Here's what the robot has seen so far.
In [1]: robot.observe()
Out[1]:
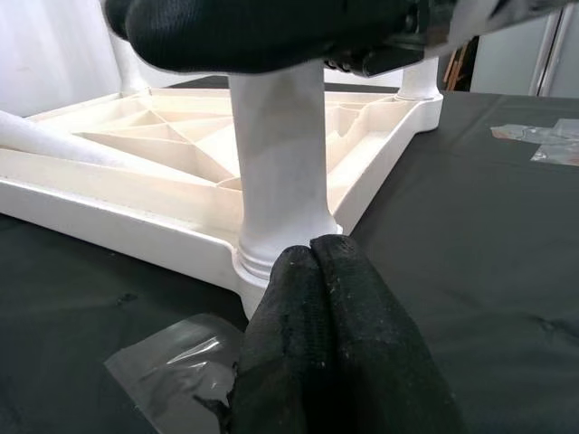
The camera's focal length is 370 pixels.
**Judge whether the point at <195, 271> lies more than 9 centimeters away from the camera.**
Yep.

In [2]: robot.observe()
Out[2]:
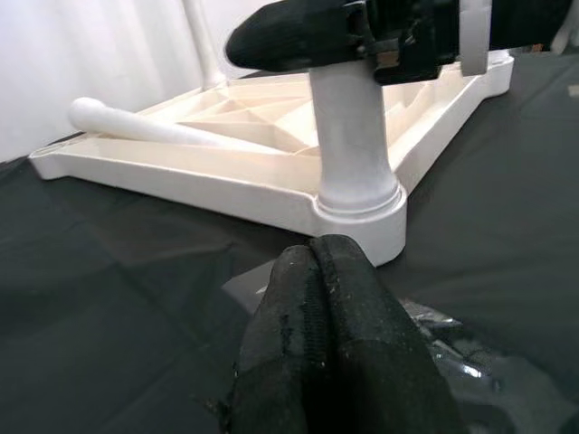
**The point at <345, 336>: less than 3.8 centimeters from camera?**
Nope.

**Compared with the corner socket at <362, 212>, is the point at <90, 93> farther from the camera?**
Yep.

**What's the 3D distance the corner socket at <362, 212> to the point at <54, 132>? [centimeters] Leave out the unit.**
69.7

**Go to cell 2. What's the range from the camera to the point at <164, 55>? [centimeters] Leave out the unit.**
77.8

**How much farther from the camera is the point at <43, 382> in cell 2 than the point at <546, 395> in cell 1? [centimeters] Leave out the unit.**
4.7

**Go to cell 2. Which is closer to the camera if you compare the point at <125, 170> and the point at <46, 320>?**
point at <46, 320>

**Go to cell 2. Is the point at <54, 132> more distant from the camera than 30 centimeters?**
Yep.

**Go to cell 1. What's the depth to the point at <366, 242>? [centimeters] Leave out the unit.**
23.9

